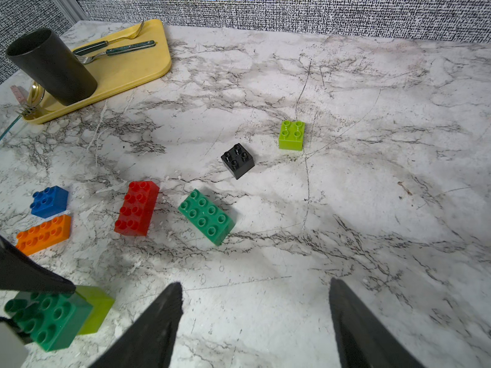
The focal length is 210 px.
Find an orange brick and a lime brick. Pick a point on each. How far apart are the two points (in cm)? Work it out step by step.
Orange brick: at (47, 234), depth: about 27.4 cm
Lime brick: at (92, 294), depth: about 21.6 cm
Gap in the image plane: about 11.4 cm
Depth gap = 27.4 - 21.6 = 5.8 cm
Straight-line distance = sqrt(gap in the image plane^2 + depth gap^2) = sqrt(11.4^2 + 5.8^2) = 12.8 cm
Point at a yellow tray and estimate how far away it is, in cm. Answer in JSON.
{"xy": [121, 72], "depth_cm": 44.5}
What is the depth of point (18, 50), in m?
0.364
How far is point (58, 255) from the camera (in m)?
0.268
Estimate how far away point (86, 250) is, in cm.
26.6
